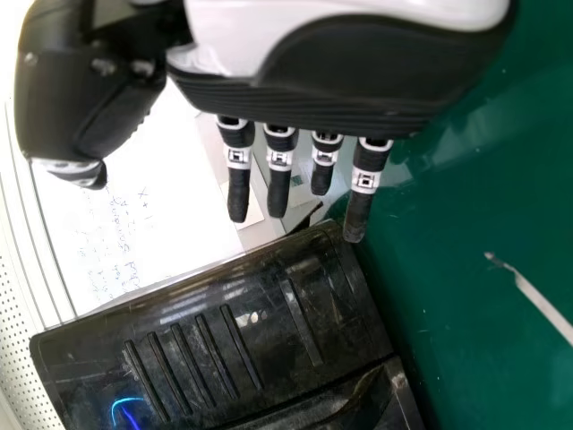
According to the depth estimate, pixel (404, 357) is 238 millimetres from the camera.
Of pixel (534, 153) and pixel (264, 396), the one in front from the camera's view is pixel (534, 153).
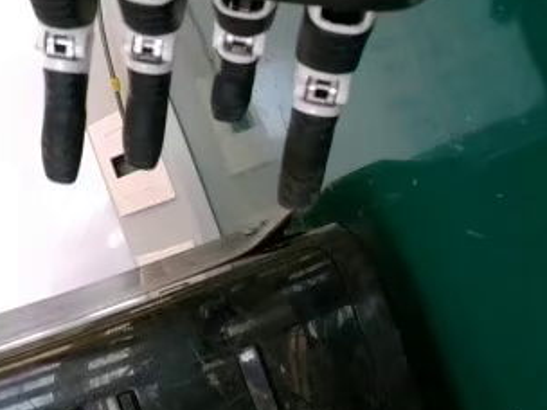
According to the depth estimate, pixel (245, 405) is 224 millimetres from the camera.
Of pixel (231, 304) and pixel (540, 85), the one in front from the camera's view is pixel (540, 85).
